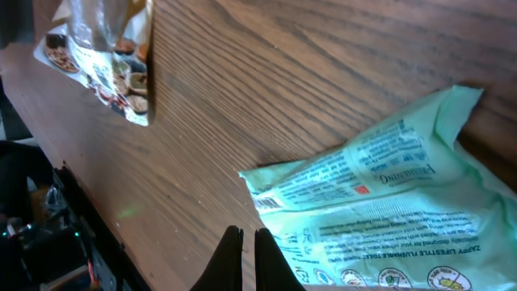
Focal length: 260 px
**Which arrow key, left or right, moves a cursor on this image from the teal packet at (388, 213) toward the barcode?**
Left

**Of the gripper's right or left sides in the wrist camera view, which one has the teal packet at (388, 213)?**
Right

